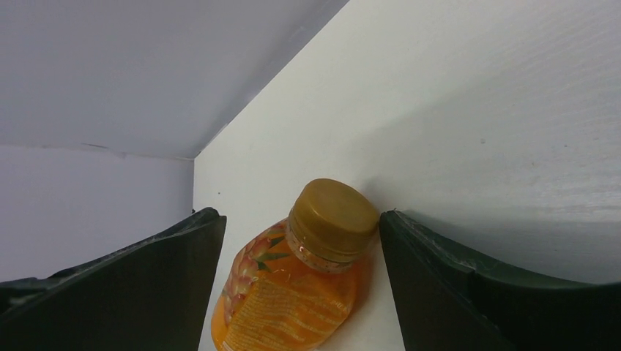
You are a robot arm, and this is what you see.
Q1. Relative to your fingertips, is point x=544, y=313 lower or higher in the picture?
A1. Point x=544, y=313 is lower in the picture.

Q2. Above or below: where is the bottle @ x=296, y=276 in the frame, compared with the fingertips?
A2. The bottle @ x=296, y=276 appears below the fingertips in the frame.

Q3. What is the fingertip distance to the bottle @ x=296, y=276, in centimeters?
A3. Looks like 2.8 centimeters.

